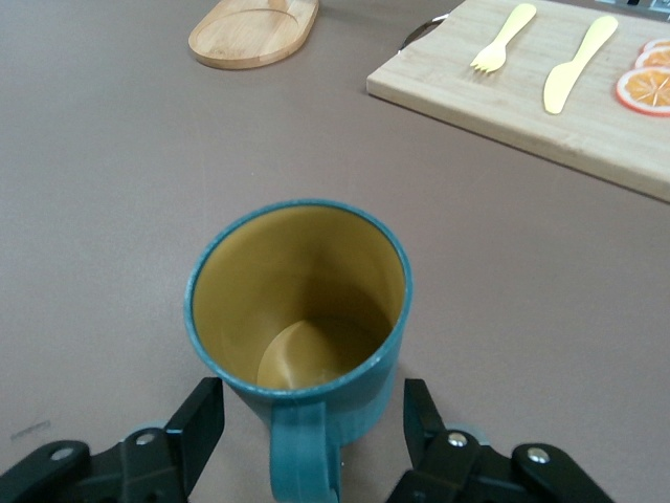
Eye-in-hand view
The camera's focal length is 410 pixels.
From the camera's point of view, is the handle near (305, 461) more than 6 cm away?
=> yes
Seen from the camera, which is farther off, the point at (424, 350) or the point at (64, 471)?
=> the point at (424, 350)
Which is further off, the point at (161, 188) or the point at (274, 112)?
=> the point at (274, 112)
Estimate depth: the point at (645, 178). Give it in cm.
=> approximately 28.3 cm
How far off is the point at (304, 290) from whoever took this picture? Give it in cm.
=> approximately 22.0 cm
Estimate the distance that separates the point at (161, 188) and the handle near (305, 461). Give it in cm.
=> approximately 27.4 cm
